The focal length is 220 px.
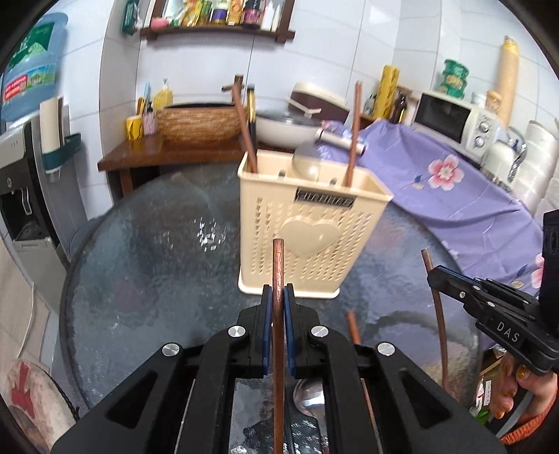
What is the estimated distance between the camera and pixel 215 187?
1.558ft

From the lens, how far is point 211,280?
27.2 centimetres

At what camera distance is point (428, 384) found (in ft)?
0.14

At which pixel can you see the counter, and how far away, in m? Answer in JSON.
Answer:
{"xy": [147, 279], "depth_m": 0.249}

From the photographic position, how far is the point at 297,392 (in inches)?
6.27

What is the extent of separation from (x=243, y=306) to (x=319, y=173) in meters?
0.18

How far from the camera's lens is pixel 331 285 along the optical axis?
26.2 centimetres

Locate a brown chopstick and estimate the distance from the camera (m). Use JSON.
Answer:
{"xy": [278, 265], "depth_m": 0.132}

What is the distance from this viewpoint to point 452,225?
22.13 inches

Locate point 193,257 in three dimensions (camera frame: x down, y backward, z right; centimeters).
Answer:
(3.3, -29.7, -12.5)

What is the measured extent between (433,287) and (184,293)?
0.27m

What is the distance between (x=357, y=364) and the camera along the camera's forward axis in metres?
0.06

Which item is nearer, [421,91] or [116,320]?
[116,320]

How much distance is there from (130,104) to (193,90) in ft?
1.10

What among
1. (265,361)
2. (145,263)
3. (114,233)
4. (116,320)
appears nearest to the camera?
(265,361)

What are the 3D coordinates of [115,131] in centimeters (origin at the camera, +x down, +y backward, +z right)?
(-43.9, -62.9, -69.4)

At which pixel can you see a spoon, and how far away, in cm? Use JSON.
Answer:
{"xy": [309, 398], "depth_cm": 15.3}

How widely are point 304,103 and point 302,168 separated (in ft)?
2.77

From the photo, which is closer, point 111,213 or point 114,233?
point 114,233

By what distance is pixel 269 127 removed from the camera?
0.71 meters
